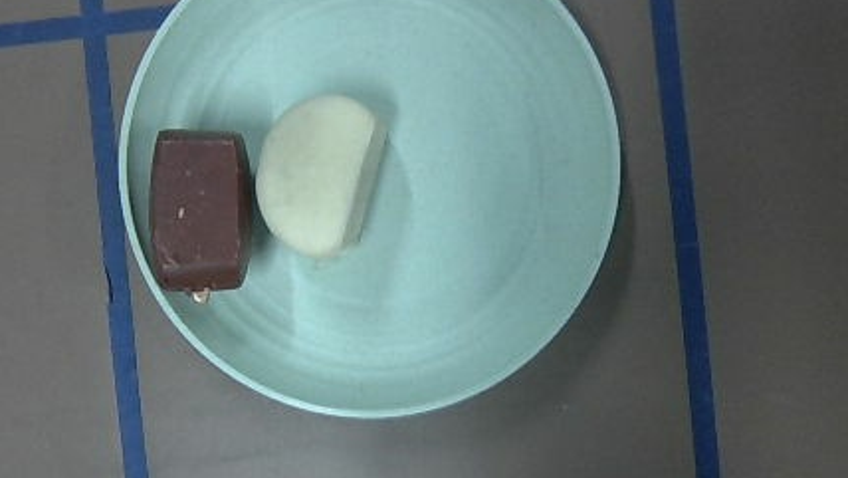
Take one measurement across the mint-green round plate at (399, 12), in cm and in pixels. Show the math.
Actual span ~ 20.0 cm
Opposite edges: (119, 165), (619, 165)
Apparent span = 619 - 119 = 500 px
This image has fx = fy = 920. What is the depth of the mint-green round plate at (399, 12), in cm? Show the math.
Distance from the camera = focal length * actual span / apparent span = 920 * 20.0 / 500 = 36.8 cm
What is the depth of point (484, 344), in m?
0.38
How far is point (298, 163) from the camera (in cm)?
34.8
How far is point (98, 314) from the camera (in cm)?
39.4
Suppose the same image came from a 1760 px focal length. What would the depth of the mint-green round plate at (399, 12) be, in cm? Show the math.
Distance from the camera = focal length * actual span / apparent span = 1760 * 20.0 / 500 = 70.4 cm
